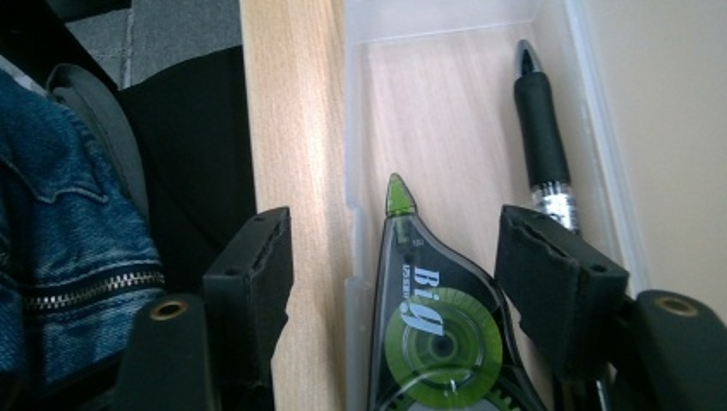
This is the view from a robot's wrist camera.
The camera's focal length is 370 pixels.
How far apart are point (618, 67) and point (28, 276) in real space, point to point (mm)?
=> 249 mm
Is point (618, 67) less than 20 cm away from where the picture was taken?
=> Yes
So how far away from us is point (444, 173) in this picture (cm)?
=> 13 cm
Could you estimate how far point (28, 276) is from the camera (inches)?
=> 6 in
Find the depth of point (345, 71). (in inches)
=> 6 in
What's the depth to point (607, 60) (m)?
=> 0.13 m
